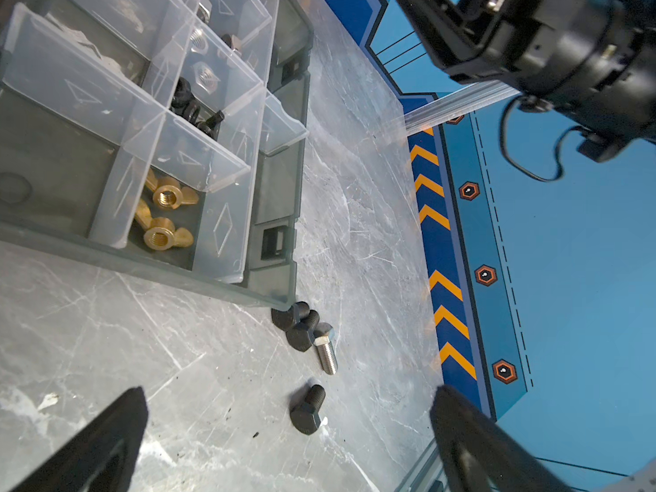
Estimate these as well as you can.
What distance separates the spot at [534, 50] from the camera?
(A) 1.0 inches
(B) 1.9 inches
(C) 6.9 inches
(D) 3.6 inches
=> C
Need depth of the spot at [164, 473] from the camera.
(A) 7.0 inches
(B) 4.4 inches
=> A
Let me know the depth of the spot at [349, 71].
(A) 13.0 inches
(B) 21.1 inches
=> B
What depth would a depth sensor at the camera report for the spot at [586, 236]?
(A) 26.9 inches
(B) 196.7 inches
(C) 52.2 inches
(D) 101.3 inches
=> A
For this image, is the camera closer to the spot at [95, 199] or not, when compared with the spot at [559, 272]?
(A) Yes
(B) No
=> A
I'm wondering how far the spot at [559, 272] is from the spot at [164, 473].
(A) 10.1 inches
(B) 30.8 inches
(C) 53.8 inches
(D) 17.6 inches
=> B
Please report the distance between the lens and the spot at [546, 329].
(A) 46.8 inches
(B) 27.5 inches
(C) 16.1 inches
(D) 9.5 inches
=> B
